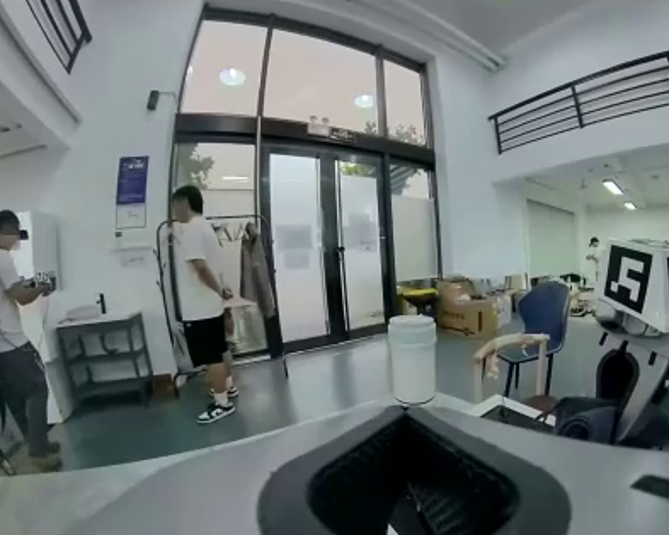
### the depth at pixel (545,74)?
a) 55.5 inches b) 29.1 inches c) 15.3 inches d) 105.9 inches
d)

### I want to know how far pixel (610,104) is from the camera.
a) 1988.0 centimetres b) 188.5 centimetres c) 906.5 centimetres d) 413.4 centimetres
b)

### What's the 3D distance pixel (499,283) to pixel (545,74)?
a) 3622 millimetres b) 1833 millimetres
a)

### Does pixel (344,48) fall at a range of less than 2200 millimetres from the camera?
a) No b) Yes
a)

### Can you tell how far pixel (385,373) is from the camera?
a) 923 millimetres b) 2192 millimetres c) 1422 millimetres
b)

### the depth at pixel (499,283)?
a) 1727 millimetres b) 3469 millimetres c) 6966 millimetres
b)

